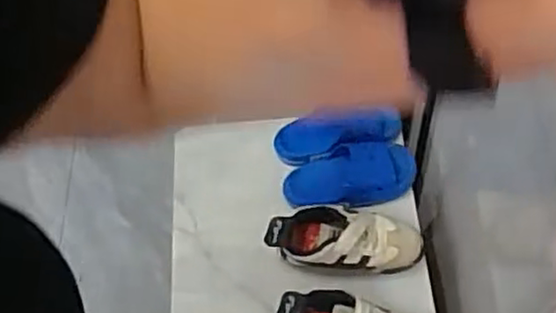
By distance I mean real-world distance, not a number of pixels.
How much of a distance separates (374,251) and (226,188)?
0.222m

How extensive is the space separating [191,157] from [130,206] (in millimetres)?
482

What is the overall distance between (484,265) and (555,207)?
0.123 meters

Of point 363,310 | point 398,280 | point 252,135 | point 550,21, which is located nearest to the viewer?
point 550,21

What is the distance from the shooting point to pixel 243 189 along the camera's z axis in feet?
2.953

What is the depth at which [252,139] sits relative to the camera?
921 mm

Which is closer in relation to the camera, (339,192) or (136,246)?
(339,192)

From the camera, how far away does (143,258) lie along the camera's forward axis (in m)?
1.335

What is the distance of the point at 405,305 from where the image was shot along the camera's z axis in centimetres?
82.5

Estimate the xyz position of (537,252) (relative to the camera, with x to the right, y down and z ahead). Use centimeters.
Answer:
(31.6, 11.8, 79.8)

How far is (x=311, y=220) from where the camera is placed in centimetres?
82.1

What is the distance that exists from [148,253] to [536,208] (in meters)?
0.799

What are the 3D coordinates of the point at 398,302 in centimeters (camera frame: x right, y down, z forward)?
(15.1, 18.2, 82.6)

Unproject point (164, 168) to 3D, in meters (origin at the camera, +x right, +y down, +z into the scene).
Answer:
(-0.226, 0.024, 1.372)

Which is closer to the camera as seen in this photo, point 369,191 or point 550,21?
point 550,21

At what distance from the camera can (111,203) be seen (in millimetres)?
1356

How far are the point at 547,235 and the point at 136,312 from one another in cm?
80.6

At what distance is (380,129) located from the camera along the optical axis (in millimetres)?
904

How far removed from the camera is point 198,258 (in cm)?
86.9

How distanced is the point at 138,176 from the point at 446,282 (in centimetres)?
72.1

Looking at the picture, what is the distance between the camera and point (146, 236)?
134.5 centimetres

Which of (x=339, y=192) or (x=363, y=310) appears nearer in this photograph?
(x=363, y=310)

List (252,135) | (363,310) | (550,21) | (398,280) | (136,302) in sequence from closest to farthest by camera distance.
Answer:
1. (550,21)
2. (363,310)
3. (398,280)
4. (252,135)
5. (136,302)
